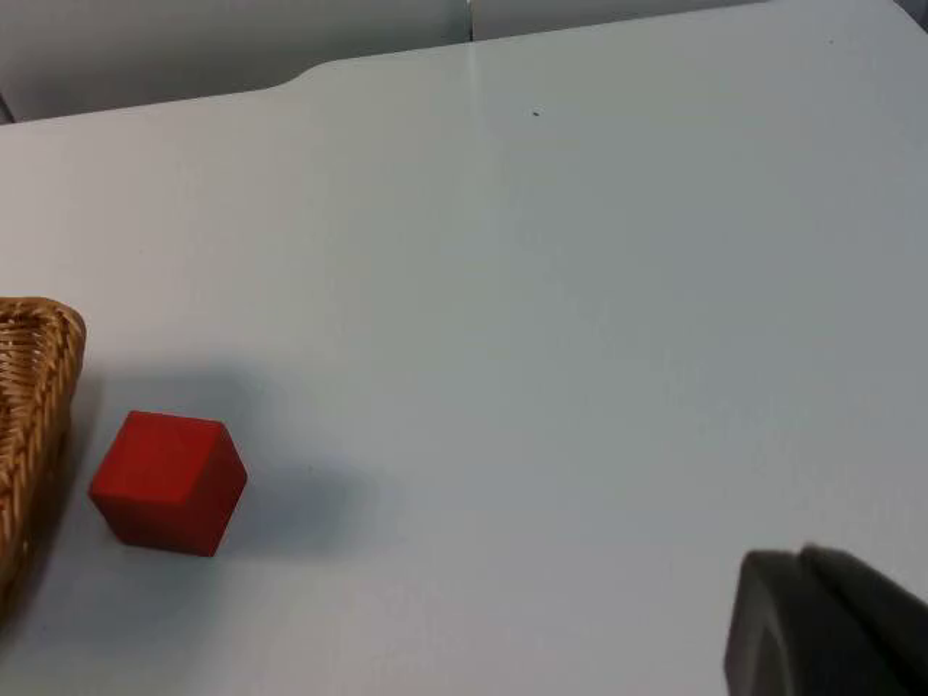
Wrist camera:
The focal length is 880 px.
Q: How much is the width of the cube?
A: 0.068 meters
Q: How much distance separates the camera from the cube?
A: 0.408 meters
